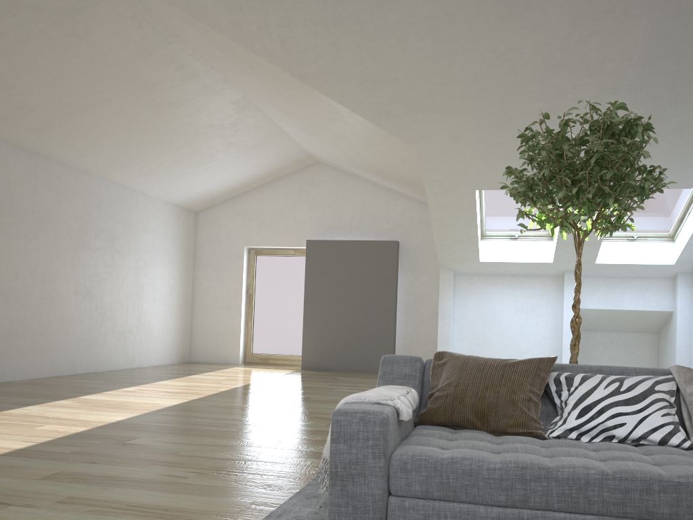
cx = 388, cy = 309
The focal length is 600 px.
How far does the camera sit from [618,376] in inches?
98.6

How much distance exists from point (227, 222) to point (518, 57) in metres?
7.07

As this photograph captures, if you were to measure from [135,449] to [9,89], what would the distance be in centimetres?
447

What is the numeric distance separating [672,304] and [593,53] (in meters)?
4.78

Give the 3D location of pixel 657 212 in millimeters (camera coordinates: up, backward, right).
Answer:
(1283, -7955, 3568)

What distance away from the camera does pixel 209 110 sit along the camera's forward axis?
304 inches

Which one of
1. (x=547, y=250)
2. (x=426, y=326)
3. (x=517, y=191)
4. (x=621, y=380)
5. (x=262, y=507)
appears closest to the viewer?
(x=621, y=380)

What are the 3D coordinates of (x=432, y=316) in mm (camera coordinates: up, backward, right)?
(-114, -10269, 753)

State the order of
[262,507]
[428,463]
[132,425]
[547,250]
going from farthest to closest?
[547,250]
[132,425]
[262,507]
[428,463]

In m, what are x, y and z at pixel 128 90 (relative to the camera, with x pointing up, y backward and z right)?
(2.46, -6.74, -2.91)

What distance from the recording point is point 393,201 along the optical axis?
10.5 meters

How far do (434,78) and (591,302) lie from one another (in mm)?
4704

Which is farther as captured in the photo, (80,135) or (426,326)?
(426,326)

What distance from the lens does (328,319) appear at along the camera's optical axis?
10292 millimetres

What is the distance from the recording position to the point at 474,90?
5726mm

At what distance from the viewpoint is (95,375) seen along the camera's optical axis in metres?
8.09

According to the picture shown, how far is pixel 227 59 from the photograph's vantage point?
6.24 meters

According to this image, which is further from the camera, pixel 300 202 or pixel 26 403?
pixel 300 202

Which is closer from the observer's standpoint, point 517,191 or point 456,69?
point 517,191

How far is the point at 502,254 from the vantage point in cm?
885

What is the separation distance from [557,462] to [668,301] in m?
7.71

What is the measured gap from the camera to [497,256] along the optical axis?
29.1 feet

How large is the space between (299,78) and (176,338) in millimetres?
6255
